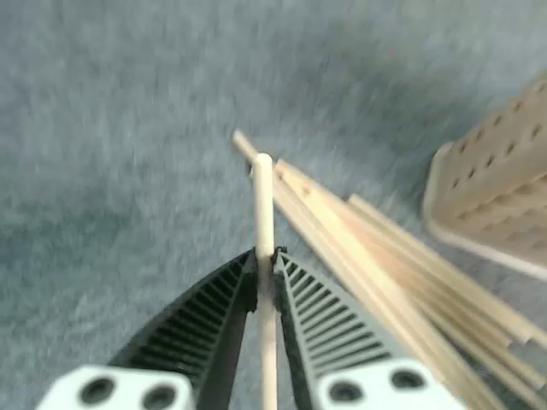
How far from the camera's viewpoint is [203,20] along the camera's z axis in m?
0.284

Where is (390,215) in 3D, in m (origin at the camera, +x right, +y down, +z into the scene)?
(0.078, 0.008, 0.258)

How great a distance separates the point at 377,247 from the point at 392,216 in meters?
0.025

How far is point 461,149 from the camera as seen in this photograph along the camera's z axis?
0.809 feet

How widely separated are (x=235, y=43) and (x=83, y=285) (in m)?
0.192

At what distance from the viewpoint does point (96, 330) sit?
8.22 inches

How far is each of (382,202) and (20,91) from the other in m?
0.245

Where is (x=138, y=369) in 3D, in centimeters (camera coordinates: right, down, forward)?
(-2.8, 3.4, 8.0)

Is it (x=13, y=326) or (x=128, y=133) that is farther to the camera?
(x=128, y=133)

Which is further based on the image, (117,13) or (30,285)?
(117,13)

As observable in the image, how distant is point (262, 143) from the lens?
0.853ft

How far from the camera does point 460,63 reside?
1.014ft

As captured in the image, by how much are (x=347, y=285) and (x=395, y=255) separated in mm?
39

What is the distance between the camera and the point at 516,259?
256mm

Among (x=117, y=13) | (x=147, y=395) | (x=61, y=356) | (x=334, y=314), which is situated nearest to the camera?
(x=147, y=395)

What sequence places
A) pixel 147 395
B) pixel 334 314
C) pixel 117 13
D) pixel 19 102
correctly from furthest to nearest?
pixel 117 13, pixel 19 102, pixel 334 314, pixel 147 395

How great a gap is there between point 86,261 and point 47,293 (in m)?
0.025

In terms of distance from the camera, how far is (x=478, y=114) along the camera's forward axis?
0.971 ft

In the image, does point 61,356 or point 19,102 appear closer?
point 61,356

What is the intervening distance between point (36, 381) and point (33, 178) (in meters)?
0.112

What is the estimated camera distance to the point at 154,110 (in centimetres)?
25.5

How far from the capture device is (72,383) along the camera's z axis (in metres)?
0.072

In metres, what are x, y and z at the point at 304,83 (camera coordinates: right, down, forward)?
(0.023, -0.087, 0.280)
